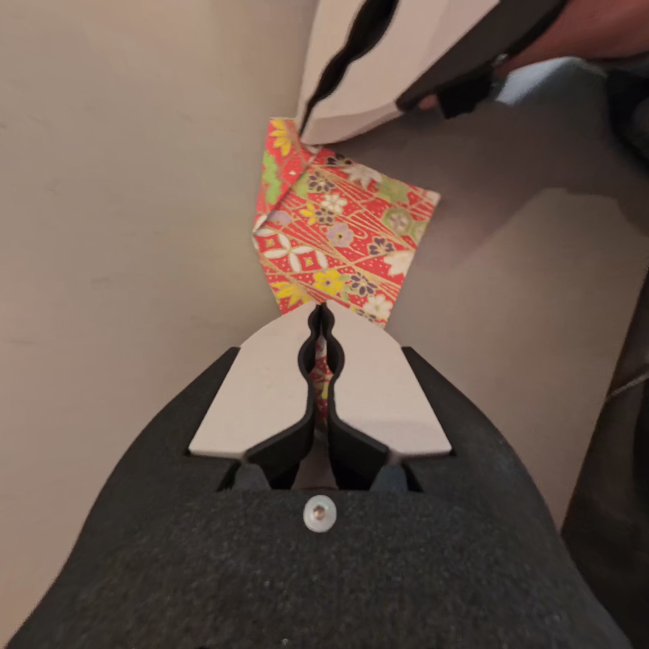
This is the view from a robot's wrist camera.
### What is the depth value of the plain beige-grey bench @ (x=140, y=210)?
a. 14 cm b. 4 cm c. 8 cm d. 3 cm
a.

### Find the depth of the spot at (x=592, y=89).
a. 18 cm b. 5 cm c. 3 cm d. 9 cm
a.

### In this image, which is closer: the spot at (x=263, y=574) or the spot at (x=345, y=223)?
a. the spot at (x=263, y=574) b. the spot at (x=345, y=223)
a.

### Less than 40 cm from the camera: is that where the spot at (x=213, y=0) is?
a. No b. Yes
b.

### Quick one: depth of the spot at (x=552, y=223)?
a. 5 cm b. 17 cm c. 9 cm d. 3 cm
b.

### Camera distance of the spot at (x=642, y=536)?
a. 15 cm b. 30 cm
a.

